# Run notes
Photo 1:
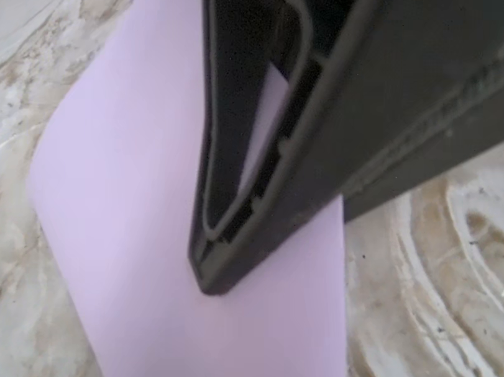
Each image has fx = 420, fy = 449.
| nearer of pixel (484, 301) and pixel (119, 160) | pixel (484, 301) |
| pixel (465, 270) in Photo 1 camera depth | 11 cm |
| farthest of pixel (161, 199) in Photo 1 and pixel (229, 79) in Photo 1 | pixel (161, 199) in Photo 1 |
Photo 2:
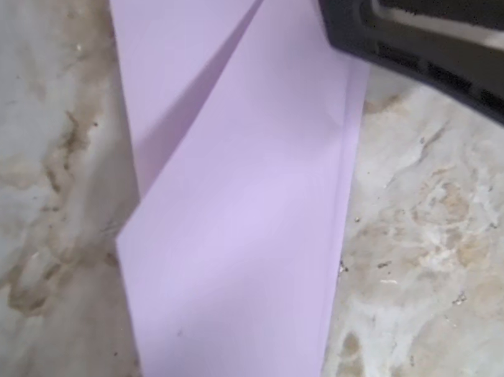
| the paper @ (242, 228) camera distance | 11 cm |
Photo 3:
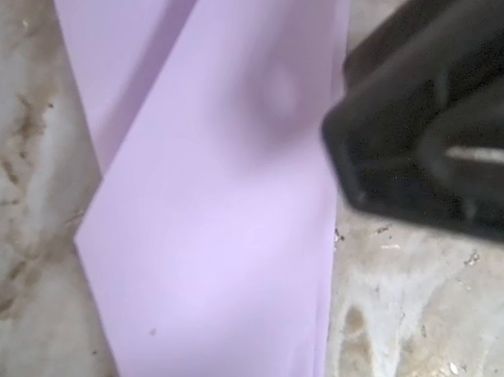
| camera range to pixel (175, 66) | 11 cm |
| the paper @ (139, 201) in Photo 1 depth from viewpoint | 14 cm |
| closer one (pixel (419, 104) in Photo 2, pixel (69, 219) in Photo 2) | pixel (69, 219) in Photo 2 |
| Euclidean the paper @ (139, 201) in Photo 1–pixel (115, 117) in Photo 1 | 4 cm |
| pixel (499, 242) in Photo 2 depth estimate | 13 cm |
